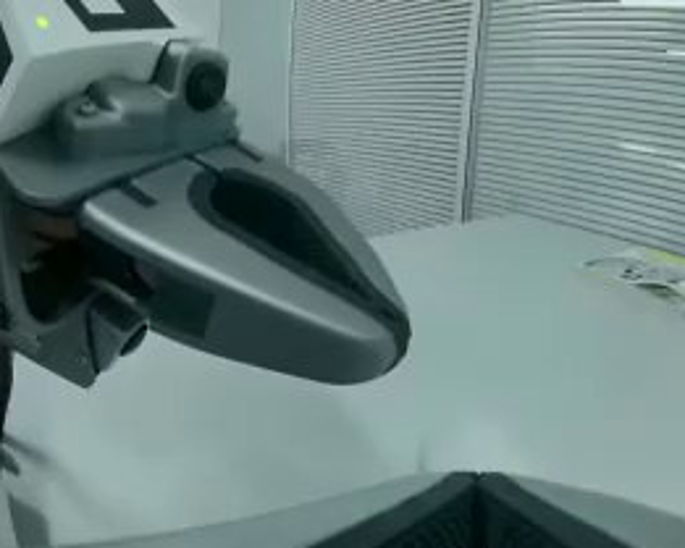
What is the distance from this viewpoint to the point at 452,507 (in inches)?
3.51

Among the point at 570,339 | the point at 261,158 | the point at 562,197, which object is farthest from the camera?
the point at 562,197

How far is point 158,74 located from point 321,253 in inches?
3.49

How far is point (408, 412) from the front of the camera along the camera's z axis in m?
0.30

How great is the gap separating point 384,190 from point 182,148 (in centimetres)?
137.6

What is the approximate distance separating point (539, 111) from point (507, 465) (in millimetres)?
947

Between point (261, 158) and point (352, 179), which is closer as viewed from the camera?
point (261, 158)

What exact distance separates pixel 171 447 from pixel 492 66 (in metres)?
1.12

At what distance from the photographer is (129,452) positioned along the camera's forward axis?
0.28m

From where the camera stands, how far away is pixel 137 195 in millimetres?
121

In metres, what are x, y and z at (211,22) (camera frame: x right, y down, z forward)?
(-1.006, -1.708, 2.612)

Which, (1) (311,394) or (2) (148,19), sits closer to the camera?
(2) (148,19)

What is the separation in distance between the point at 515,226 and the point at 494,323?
0.52 metres

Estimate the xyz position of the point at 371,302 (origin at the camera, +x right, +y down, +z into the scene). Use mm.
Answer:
(10, 10, 137)

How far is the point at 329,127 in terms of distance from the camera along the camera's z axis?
5.584ft

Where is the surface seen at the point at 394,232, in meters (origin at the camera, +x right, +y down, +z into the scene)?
(0.190, -0.157, 1.482)

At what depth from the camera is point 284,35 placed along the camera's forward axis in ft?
6.24

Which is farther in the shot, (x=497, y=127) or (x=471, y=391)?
(x=497, y=127)

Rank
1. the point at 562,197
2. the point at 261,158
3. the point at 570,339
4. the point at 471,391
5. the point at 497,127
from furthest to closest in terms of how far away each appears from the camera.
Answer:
the point at 497,127, the point at 562,197, the point at 570,339, the point at 471,391, the point at 261,158

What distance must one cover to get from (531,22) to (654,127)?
1.444 feet

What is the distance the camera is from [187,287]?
11.4 cm

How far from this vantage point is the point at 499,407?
0.29 m

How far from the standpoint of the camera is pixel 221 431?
300 millimetres
